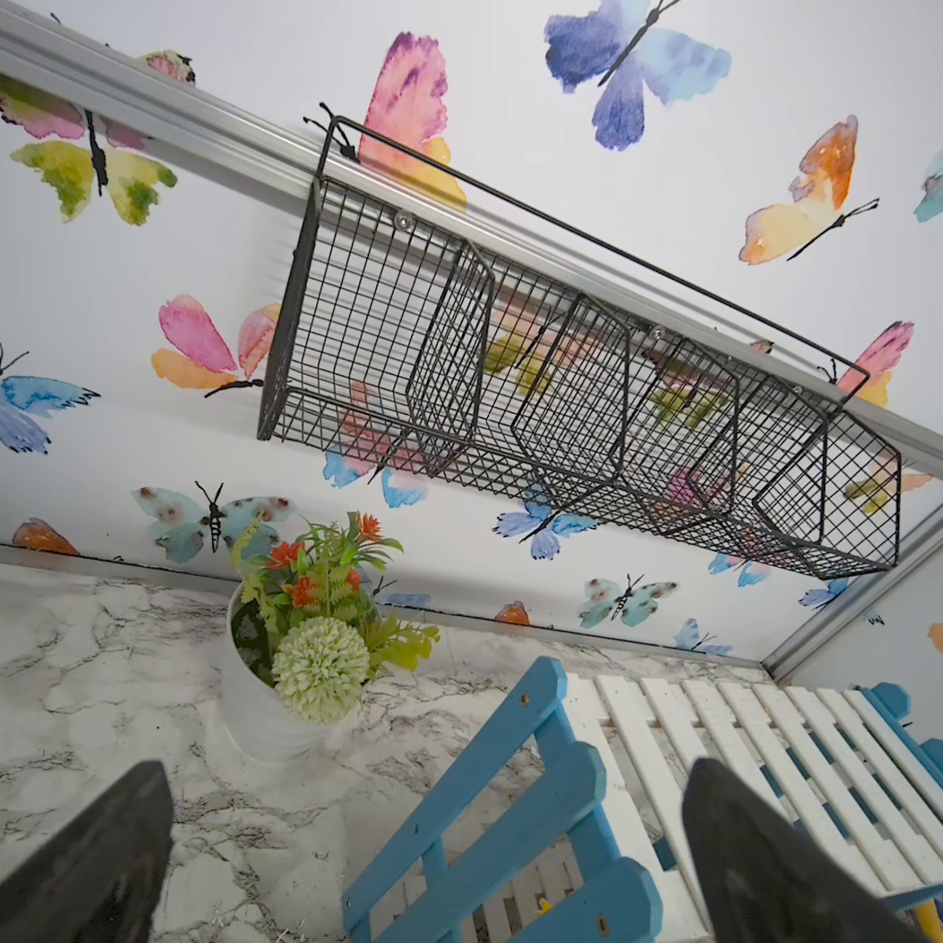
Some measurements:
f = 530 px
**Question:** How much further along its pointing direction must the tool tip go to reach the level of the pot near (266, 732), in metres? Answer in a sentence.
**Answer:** Moving straight along its axis, the tool tip reaches the level of the pot near (266, 732) after 0.219 metres.

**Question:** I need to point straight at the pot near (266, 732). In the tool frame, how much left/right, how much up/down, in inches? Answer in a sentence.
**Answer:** The alignment correction needed for the pot near (266, 732) in the end effector's frame is 4.6 inches left and 10.1 inches down.

